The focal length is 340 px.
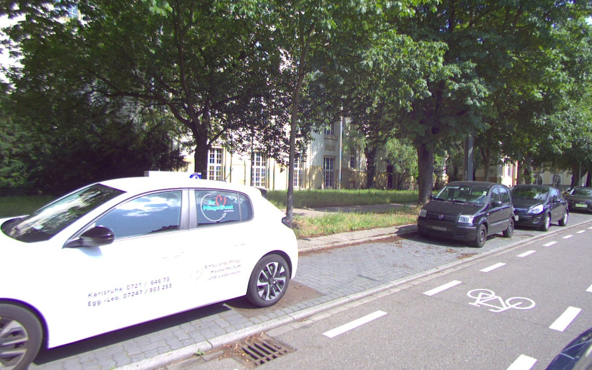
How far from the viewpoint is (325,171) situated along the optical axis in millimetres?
35397

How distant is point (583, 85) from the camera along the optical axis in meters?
18.1

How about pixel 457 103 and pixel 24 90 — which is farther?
pixel 457 103

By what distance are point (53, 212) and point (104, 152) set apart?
1261cm

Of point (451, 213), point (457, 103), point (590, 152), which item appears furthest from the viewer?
point (590, 152)

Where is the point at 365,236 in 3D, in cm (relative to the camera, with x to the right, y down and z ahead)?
(172, 123, 856)

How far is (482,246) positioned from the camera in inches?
320

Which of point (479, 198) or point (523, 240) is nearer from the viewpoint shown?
point (523, 240)

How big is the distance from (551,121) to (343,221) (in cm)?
1134

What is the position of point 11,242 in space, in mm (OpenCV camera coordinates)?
(-2187, 422, 2637)

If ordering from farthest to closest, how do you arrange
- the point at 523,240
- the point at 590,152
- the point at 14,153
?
the point at 590,152 > the point at 14,153 > the point at 523,240

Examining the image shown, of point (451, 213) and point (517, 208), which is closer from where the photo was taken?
point (451, 213)

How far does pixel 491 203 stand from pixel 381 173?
1400 inches

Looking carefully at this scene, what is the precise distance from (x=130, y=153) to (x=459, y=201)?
1526 cm

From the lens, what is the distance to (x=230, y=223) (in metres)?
3.75

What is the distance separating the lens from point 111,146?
53.4ft

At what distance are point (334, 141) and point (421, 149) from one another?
21.1 m

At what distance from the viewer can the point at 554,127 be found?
15.0 meters

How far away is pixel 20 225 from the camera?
122 inches

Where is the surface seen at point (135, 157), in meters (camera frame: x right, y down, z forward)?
(-8.42, -1.39, 18.04)

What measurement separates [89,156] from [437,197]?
1602 centimetres

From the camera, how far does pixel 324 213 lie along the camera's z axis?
11.8 meters

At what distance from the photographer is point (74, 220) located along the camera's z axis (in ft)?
9.61
